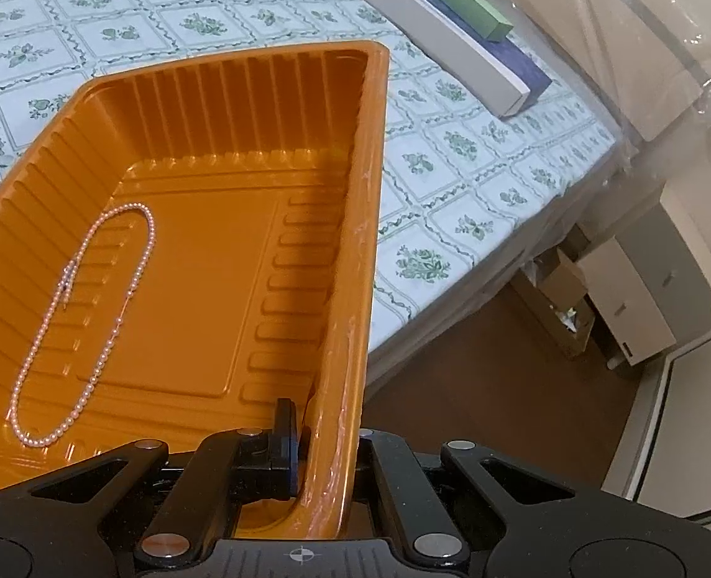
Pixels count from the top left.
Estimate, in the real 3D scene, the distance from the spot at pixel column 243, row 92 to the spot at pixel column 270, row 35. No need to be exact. 26 cm.
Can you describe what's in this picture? A black gripper is at the edge of an orange plastic tray with a beaded necklace in it, on a table with a floral cloth, with boxes and drawers in the background.
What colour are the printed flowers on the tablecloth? Green
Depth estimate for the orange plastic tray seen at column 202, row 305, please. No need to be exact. 21 cm.
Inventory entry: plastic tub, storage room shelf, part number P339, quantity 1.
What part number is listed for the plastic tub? The part number listed is P339.
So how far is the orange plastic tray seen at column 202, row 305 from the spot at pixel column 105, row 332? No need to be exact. 5 cm.
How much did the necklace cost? The photo doesn't show a price, so I can't tell what it cost.
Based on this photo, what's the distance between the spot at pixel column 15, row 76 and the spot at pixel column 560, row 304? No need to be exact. 133 cm.
